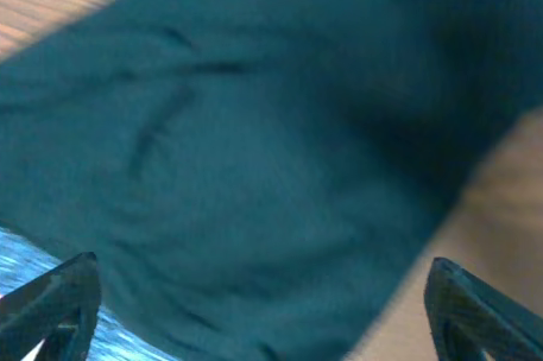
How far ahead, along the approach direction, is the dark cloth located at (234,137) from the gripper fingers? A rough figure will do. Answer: 0.18 m.
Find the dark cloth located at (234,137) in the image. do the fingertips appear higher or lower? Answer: Lower.
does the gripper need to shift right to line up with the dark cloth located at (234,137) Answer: Nope
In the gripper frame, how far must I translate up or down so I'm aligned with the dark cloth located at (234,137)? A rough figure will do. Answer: 0.04 m down.
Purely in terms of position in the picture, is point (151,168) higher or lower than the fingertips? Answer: Higher.
